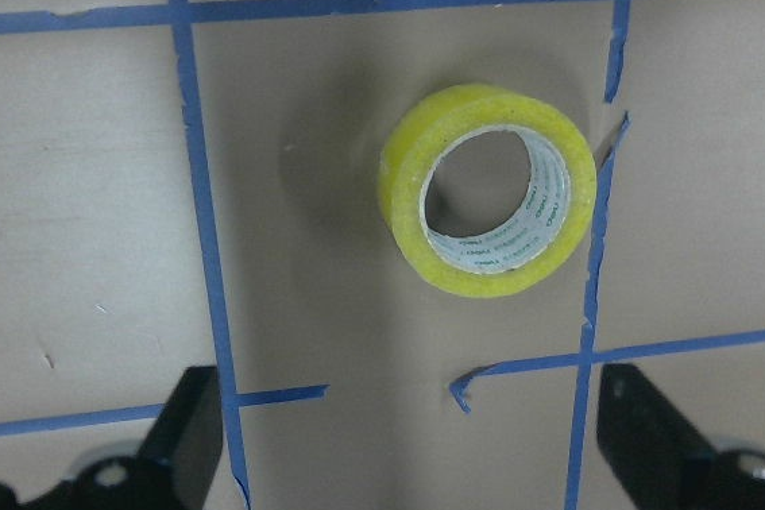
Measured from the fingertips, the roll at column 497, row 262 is 202 millimeters away.
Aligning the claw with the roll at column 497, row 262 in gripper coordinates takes 58 millimeters right and 21 millimeters down.
